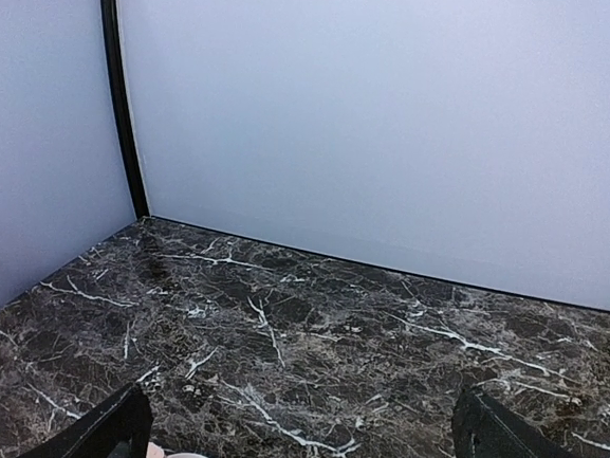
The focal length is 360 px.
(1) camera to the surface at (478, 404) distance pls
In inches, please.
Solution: about 3.2 inches
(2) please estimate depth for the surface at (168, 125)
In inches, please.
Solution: about 31.2 inches
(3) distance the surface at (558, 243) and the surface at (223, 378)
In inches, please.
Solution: about 22.9 inches
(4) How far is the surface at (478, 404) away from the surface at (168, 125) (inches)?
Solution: about 33.5 inches
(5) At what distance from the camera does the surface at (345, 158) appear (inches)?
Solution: about 25.2 inches
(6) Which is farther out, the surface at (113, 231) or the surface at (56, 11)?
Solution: the surface at (113, 231)
